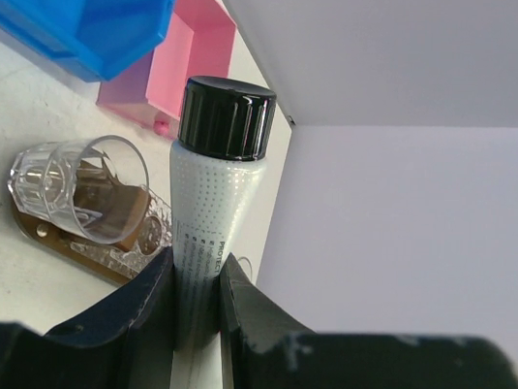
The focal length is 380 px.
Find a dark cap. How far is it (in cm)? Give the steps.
Position in the image: (228, 113)
Endpoints: (182, 110), (269, 128)
Size in the image = √((269 − 182)² + (128 − 110)²) = 89 px
Physical size ≈ 2.5 cm
Distance from the camera = focal length × physical size ÷ size in the image = 380 × 2.5 ÷ 89 = 10.7 cm
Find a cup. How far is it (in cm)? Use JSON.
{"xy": [86, 186], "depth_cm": 35.1}
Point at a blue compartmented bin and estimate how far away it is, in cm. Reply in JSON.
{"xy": [94, 24], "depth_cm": 36.8}
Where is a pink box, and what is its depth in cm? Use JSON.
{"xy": [146, 94], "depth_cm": 38.0}
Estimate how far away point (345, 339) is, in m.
0.033
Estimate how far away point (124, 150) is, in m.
0.310
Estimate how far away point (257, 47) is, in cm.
72.9
